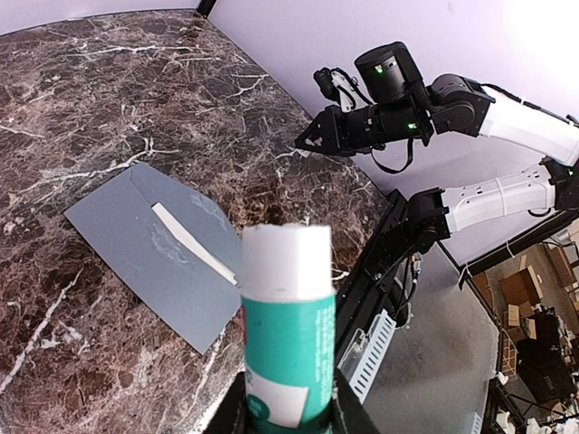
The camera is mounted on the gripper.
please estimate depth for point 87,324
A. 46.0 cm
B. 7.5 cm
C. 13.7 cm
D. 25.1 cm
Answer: D.
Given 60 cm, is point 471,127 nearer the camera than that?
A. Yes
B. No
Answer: A.
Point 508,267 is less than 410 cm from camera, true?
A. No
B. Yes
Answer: B.
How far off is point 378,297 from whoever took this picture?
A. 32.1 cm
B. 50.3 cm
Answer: B.
